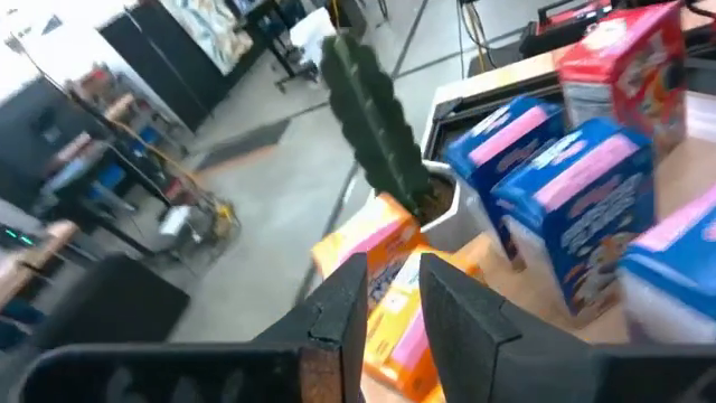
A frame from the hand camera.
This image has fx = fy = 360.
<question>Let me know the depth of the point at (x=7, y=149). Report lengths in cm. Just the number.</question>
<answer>248</answer>
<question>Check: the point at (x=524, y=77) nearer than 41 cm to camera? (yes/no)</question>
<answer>No</answer>
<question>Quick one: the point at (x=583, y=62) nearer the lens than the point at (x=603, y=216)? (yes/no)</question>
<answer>No</answer>
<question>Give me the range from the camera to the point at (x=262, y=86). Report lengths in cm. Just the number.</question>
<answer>491</answer>
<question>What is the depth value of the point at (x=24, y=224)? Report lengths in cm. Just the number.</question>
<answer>255</answer>
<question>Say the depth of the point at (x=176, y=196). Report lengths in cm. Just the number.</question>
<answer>345</answer>
